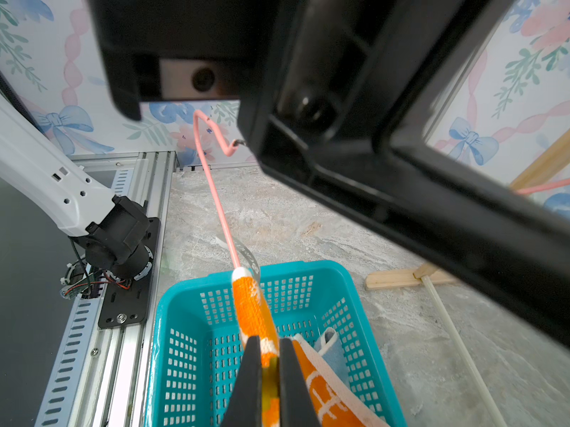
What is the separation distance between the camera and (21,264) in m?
0.42

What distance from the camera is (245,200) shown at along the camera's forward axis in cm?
55.2

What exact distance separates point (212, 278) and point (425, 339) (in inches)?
14.33

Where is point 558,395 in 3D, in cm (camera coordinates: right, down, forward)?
(42.2, 26.2, 37.8)

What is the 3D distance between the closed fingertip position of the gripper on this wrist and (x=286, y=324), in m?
0.33

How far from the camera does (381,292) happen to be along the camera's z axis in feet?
1.47

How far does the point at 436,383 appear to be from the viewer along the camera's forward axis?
372mm

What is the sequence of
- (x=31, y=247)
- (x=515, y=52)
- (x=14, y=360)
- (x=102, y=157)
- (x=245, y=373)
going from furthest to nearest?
(x=102, y=157) > (x=515, y=52) > (x=31, y=247) > (x=14, y=360) > (x=245, y=373)

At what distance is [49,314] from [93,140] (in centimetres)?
37.7

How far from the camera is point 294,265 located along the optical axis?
0.35 meters

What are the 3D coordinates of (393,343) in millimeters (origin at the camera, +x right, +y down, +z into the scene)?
(179, 201, 399)

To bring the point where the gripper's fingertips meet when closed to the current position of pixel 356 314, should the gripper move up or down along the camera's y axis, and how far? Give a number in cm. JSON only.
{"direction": "down", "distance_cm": 7.5}

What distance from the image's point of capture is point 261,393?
0.224ft

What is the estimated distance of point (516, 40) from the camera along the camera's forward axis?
0.50 metres

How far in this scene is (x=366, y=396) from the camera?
0.974ft

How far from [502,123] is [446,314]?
416mm

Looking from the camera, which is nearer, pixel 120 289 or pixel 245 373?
pixel 245 373

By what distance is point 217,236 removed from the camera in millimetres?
491

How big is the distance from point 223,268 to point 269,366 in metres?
0.38

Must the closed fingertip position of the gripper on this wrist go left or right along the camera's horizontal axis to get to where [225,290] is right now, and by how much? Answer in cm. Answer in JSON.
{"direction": "left", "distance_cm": 8.4}

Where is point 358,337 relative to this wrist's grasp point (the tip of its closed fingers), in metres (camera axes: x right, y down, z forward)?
(0.097, 0.101, 0.220)

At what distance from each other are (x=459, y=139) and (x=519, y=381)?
1.661ft

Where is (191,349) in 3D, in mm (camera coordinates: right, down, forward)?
(-134, 183, 342)

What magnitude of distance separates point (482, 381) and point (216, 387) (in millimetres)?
398

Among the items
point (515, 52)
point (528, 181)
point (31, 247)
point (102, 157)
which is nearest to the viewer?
point (528, 181)

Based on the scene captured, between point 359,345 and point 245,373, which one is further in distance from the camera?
point 359,345
